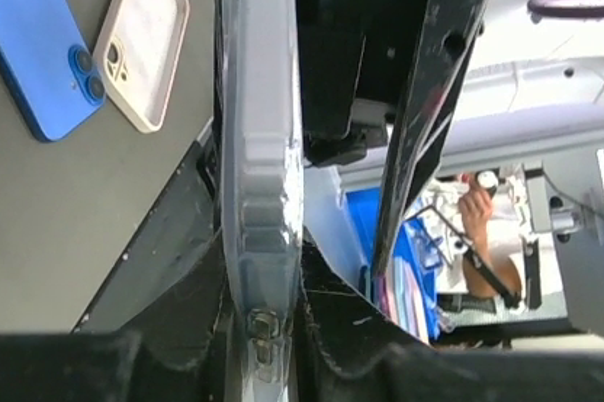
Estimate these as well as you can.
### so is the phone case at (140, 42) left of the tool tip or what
Yes

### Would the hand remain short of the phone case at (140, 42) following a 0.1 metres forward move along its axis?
Yes

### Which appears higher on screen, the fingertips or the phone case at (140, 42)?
The phone case at (140, 42)

